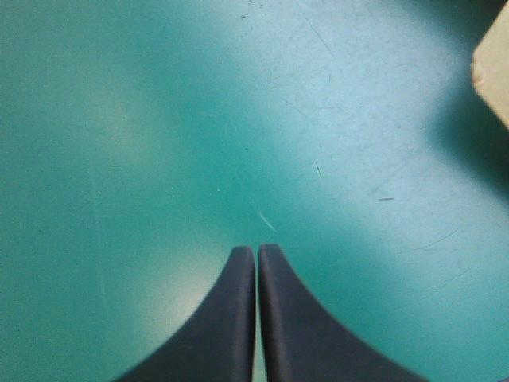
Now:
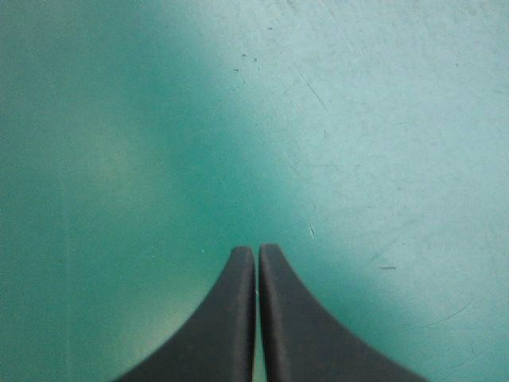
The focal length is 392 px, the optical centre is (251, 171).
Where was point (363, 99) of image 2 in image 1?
[367, 43]
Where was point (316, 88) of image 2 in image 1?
[321, 33]
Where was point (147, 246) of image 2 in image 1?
[167, 187]
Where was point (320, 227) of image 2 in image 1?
[326, 165]
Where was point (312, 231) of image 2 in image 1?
[318, 169]
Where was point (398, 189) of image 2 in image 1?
[398, 127]
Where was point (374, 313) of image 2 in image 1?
[374, 238]
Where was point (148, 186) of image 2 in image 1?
[164, 133]
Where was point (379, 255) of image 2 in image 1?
[379, 187]
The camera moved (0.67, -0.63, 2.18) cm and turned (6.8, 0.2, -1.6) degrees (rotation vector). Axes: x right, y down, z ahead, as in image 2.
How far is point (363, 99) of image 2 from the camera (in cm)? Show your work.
Match in image 1: (367, 43)
Lens distortion: small
Without the rotation = (367, 43) rotated by (-6.8, -0.2, 1.6) degrees = (365, 96)
Shift in y = 96 - 99 = -3 px, too small to triangulate
Depth by eye: about 27.4 cm
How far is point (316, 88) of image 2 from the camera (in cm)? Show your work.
Match in image 1: (321, 33)
Lens distortion: small
Without the rotation = (321, 33) rotated by (-6.8, -0.2, 1.6) degrees = (320, 85)
Shift in x = 320 - 316 = 4 px, too small to triangulate
Depth by eye: about 28.4 cm
